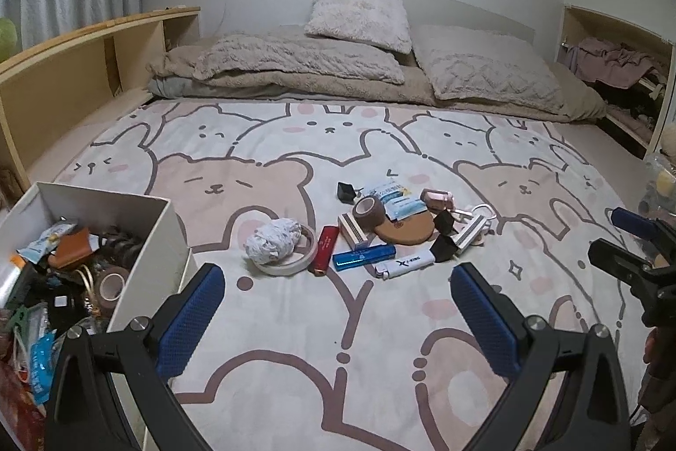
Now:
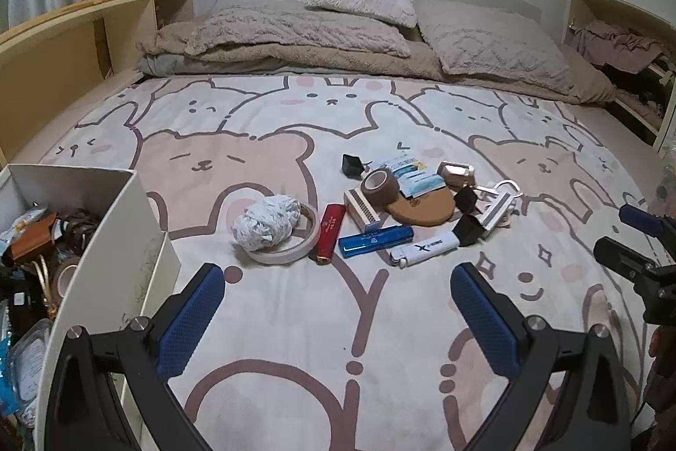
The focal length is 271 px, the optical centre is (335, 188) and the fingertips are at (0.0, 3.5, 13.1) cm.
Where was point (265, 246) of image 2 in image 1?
[272, 260]
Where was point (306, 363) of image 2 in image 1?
[305, 353]
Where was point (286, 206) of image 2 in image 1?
[289, 228]
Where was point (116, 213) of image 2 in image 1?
[156, 235]
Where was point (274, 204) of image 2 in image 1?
[280, 226]
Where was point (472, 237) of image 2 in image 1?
[446, 254]
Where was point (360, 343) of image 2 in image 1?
[348, 339]
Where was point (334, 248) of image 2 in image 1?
[329, 262]
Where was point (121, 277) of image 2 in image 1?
[159, 284]
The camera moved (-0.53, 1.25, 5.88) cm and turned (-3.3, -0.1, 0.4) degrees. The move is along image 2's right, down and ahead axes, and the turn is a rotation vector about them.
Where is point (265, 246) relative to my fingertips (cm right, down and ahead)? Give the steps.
Same point in image 1: (272, 260)
Lens distortion: small
Corrected for the turn = (272, 260) rotated by (3.3, 0.1, -0.4) degrees = (274, 244)
Disparity in x = 274 - 265 = 9 px, too small to triangulate
Estimated depth: about 25.4 cm
Right of the camera: about -6.8 cm
Down from the camera: about 5.7 cm
Offset = (right, down, depth) - fingertips = (-6.8, 5.7, 25.4) - (0.0, 3.5, 13.1) = (-6.8, 2.2, 12.3) cm
Between the fingers? no
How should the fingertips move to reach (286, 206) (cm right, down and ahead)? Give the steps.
Same point in image 1: (289, 228)
Lens distortion: small
Corrected for the turn = (289, 228) rotated by (3.3, 0.1, -0.4) degrees = (290, 212)
Disparity in y = 212 - 206 = 6 px, too small to triangulate
Estimated depth: about 27.8 cm
Right of the camera = (x - centre x) * depth / focal length = (286 - 335) * 27.8 / 271 = -5.0 cm
Down from the camera = (y - centre y) * depth / focal length = (206 - 188) * 27.8 / 271 = 1.8 cm
Offset = (right, down, depth) - fingertips = (-5.0, 1.8, 27.8) - (0.0, 3.5, 13.1) = (-5.0, -1.7, 14.7) cm
Between the fingers? no
